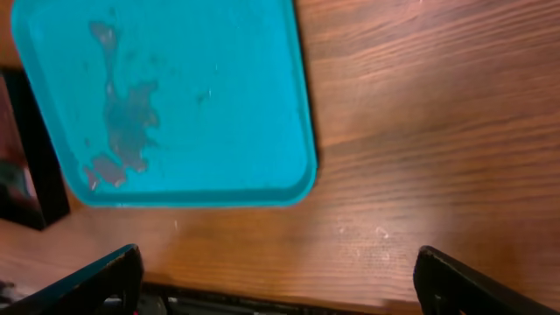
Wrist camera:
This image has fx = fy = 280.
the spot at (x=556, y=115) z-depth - 20.5 centimeters.
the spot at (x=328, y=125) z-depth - 27.3 centimeters.
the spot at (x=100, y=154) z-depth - 41.5 centimeters.
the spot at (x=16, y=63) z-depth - 43.2 centimeters.
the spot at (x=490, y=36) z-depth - 20.8 centimeters.
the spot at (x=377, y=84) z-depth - 24.7 centimeters.
